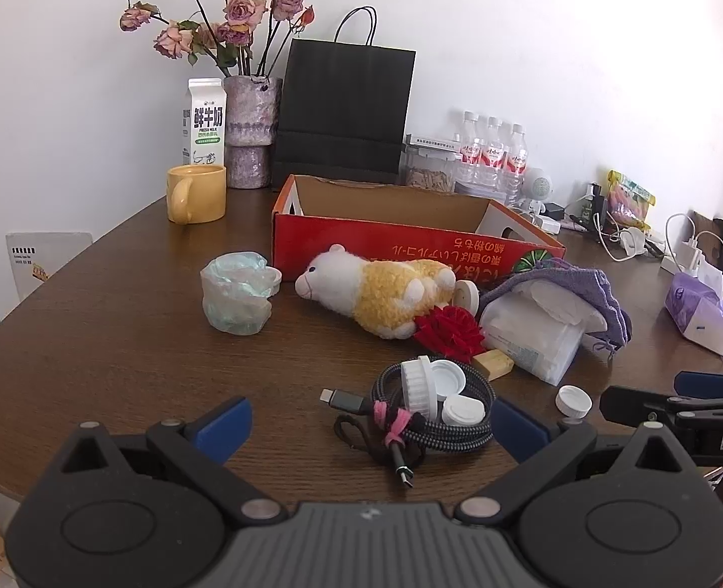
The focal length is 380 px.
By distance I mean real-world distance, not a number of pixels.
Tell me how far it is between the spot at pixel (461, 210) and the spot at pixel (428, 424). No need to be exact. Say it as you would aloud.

Four hundred fifty-nine millimetres

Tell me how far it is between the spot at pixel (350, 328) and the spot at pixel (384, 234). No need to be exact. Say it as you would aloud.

One hundred two millimetres

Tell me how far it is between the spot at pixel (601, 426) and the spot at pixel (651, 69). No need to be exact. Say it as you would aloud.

One thousand one hundred twenty-six millimetres

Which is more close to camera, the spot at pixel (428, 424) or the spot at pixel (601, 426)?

The spot at pixel (428, 424)

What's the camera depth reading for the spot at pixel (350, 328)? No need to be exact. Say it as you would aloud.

Three hundred sixteen millimetres

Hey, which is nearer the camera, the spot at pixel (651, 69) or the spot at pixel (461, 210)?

The spot at pixel (461, 210)

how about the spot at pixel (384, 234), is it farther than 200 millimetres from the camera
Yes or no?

Yes

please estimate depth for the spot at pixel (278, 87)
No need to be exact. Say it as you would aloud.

Six hundred sixty-one millimetres

